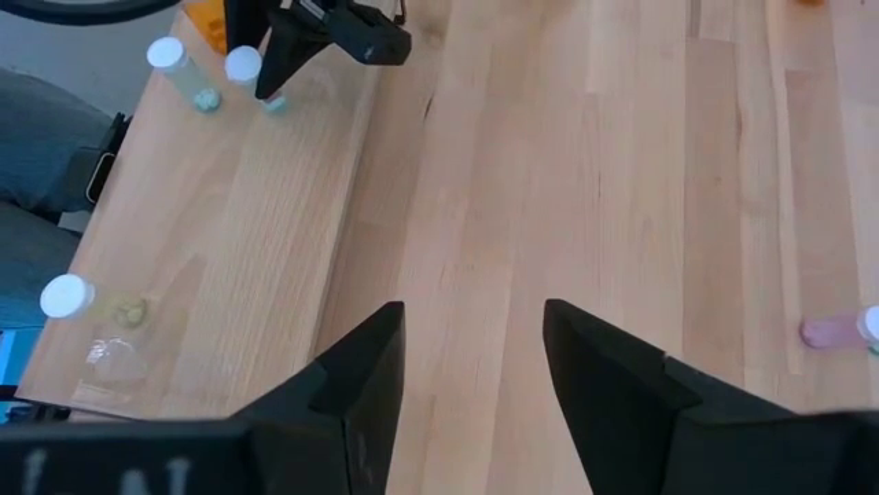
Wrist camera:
Q: If the camera photo were rotated 360 degrees, which side of the pink bottle at (843, 330) would the white cap at (69, 293) appear on: left or right? Answer in JSON.
A: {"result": "left"}
Q: Seen through the back of a slide of this image, which side holds the pink bottle at (843, 330), left or right? Answer in JSON.
A: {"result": "left"}
Q: Suppose a robot must pull the small medicine bottle at (169, 59), not push it, so it lines up with the image centre. Which side of the small medicine bottle at (169, 59) should the gripper hold, left or right? Answer in JSON.
A: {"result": "right"}
Q: To bring the white cap at (69, 293) within the gripper's grasp, should the gripper travel toward the camera image's right side? Answer in JSON.
A: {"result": "no"}
